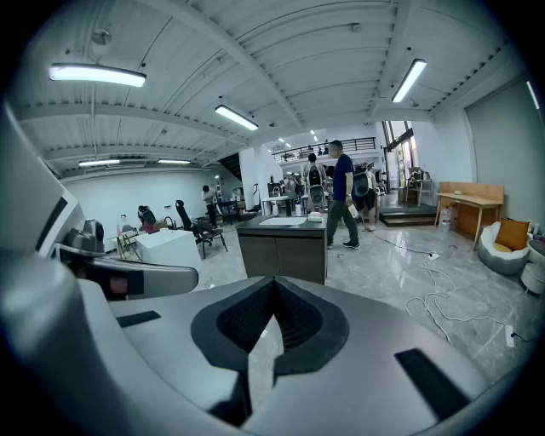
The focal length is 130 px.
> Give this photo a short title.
Workshop seen past a gripper
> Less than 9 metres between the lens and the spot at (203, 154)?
yes
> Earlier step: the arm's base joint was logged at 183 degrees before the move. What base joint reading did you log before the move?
The base joint was logged at 183 degrees.
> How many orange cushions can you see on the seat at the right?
There is one orange cushion on the seat.
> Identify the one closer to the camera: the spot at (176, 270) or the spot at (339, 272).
the spot at (176, 270)
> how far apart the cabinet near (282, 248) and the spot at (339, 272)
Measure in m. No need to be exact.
0.9 metres
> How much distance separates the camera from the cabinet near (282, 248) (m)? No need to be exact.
1.0 metres
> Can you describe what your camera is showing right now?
Beyond my gripper is a bright, open room with a shiny grey floor, a grey cabinet in the middle, several people standing or walking, and desks and chairs around the sides.
